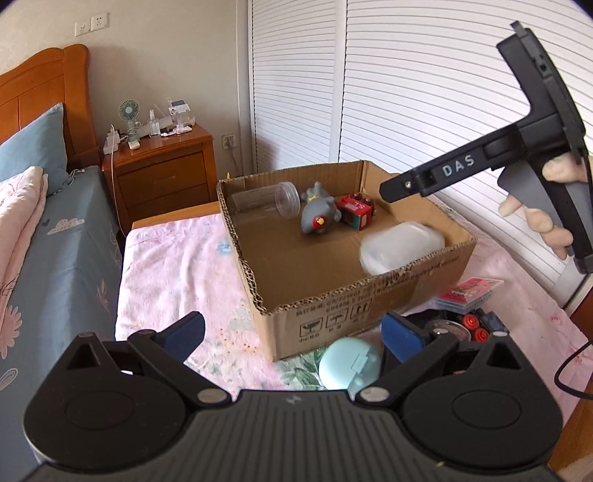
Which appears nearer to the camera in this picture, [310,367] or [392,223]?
[310,367]

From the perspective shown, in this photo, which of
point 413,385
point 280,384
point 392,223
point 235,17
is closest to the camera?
point 413,385

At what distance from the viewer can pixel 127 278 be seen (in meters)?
0.320

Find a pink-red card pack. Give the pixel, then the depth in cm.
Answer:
(467, 293), 26.7 cm

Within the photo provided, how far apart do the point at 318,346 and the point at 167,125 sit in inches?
49.79

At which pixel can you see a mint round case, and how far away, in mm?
(348, 365), 216 mm

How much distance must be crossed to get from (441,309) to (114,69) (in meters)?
1.500

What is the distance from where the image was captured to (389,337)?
12.5 cm

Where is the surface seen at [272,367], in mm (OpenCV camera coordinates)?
(-18, 109, 237)

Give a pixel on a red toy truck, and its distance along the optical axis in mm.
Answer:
(356, 211), 365 mm

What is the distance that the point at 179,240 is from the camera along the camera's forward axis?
0.383 m

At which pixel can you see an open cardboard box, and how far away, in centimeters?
(356, 308), 22.9 centimeters

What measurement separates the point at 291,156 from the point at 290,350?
1095 millimetres

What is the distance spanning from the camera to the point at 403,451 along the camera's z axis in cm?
3.9

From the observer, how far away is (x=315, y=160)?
3.429ft

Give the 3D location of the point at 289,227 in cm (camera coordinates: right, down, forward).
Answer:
(-0.4, -2.9, 38.0)

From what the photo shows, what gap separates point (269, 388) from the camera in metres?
0.221

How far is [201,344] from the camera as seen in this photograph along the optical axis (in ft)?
0.827

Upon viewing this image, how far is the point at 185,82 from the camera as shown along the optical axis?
114.6 centimetres

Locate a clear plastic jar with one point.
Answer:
(267,198)

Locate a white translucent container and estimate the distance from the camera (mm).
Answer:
[400,247], 284 mm

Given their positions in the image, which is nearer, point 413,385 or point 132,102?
point 413,385

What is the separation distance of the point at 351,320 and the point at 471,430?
20.2cm
